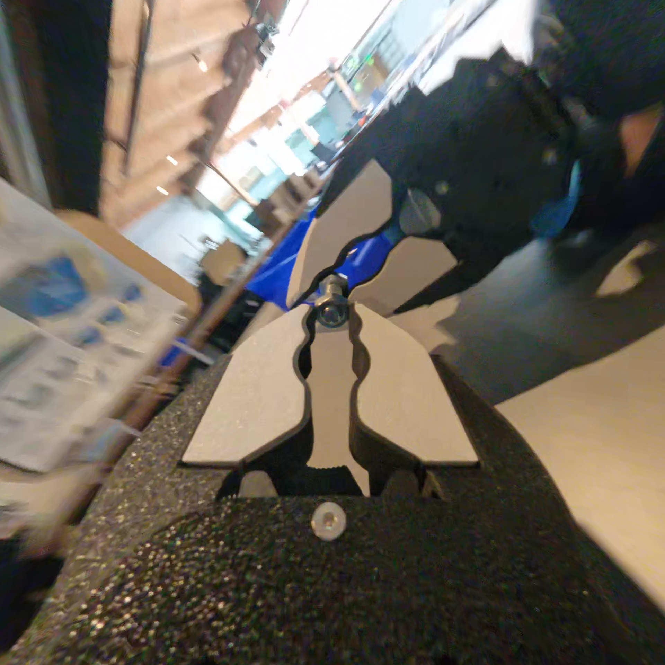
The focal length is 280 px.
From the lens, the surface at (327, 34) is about 4.947 m away.
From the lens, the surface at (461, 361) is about 0.201 m away.
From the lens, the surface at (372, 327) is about 0.107 m away.
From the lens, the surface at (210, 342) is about 2.153 m away.
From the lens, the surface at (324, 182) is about 2.679 m away.
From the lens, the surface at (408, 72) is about 4.722 m away.
